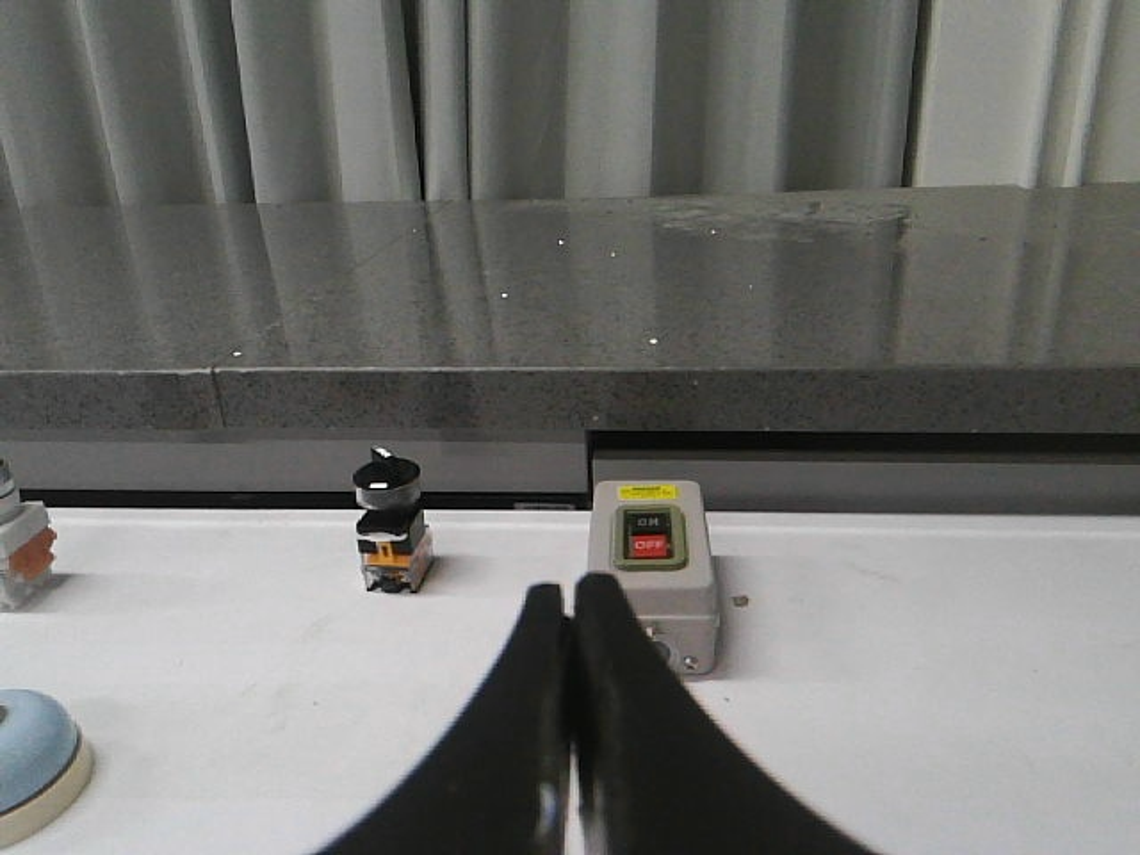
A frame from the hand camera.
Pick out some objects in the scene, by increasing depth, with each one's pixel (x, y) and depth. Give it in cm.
- gray box with red button: [651, 537], 41.0 cm
- gray curtain: [127, 102], 111.0 cm

